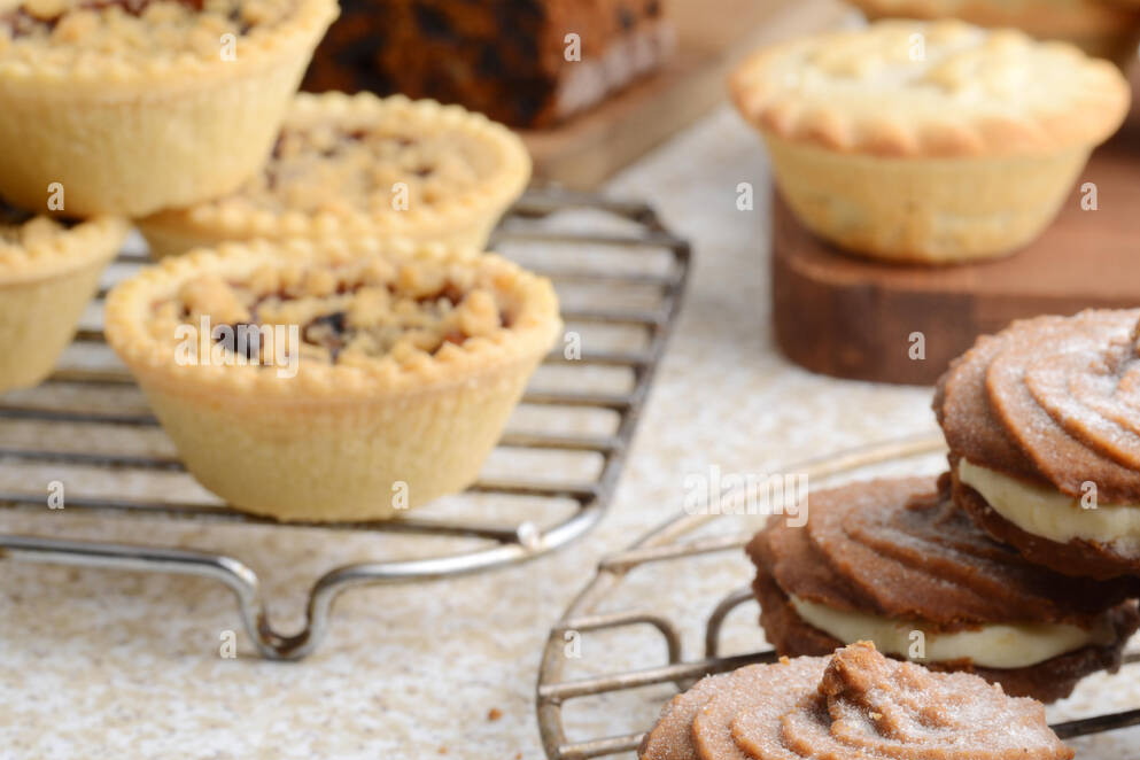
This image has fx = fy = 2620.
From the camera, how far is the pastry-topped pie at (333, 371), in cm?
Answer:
41.4 cm
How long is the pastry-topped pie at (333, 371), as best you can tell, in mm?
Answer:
66 mm
